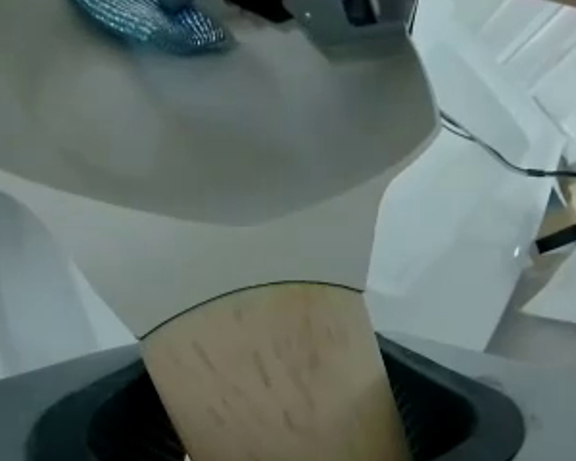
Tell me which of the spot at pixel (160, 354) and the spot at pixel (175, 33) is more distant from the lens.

the spot at pixel (175, 33)

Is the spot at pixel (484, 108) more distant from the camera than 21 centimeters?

yes

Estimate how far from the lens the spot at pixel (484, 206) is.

approx. 37.9 centimeters

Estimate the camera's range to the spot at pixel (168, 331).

approx. 7.1 centimeters

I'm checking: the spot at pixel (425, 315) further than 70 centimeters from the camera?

no

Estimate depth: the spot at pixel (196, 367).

approx. 7.2 centimeters

